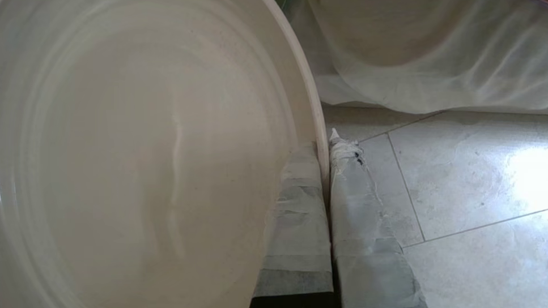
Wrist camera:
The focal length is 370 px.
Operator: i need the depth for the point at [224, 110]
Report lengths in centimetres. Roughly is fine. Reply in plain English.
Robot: In this image, the depth of the point at [224, 110] is roughly 17cm.
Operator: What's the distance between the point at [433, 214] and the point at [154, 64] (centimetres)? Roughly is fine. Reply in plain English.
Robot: distance from the point at [433, 214] to the point at [154, 64] is roughly 97cm
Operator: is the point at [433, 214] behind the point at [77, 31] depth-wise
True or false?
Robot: True.
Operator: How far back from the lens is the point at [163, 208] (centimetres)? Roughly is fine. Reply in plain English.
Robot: The depth of the point at [163, 208] is 19cm.
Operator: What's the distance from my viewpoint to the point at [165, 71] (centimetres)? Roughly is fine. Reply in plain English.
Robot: The point at [165, 71] is at a depth of 18cm.
